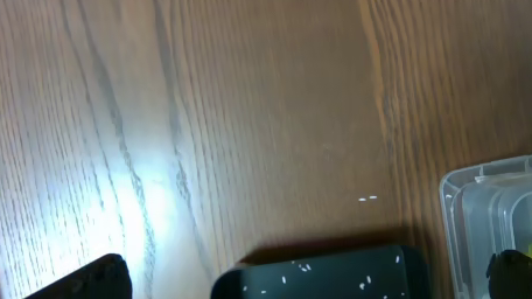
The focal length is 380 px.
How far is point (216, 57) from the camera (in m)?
0.360
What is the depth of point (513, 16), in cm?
37.3
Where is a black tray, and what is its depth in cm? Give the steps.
Location: (326, 278)
Opposite edges: (211, 296), (429, 296)
Apparent span = 429 - 211 = 218 px
True span ≈ 20.8 cm
Depth = focal length × true span / apparent span = 380 × 20.8 / 218 = 36.3 cm
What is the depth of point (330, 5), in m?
0.365
